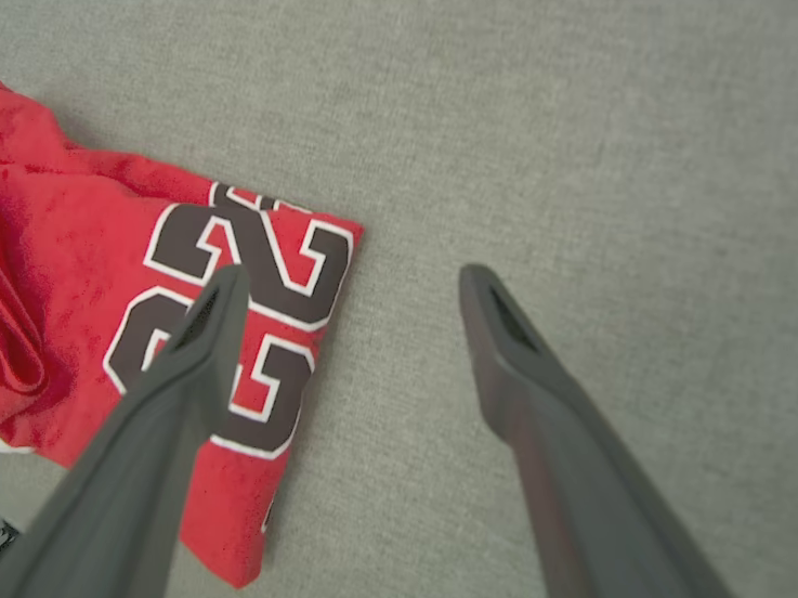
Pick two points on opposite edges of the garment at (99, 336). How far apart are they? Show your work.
Actual span ≈ 13.4 cm
Edges: (51, 458), (167, 164)
Apparent span = √((167 − 51)² + (458 − 164)²) = 316 px
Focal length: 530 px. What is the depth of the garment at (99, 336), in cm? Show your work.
Depth = focal length × actual span ÷ apparent span = 530 × 13.4 ÷ 316 = 22.5 cm
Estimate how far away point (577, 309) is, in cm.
18.8
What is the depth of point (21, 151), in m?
0.250
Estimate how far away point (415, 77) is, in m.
0.221
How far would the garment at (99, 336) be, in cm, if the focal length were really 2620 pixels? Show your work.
Depth = focal length × actual span ÷ apparent span = 2620 × 13.4 ÷ 316 = 111.1 cm
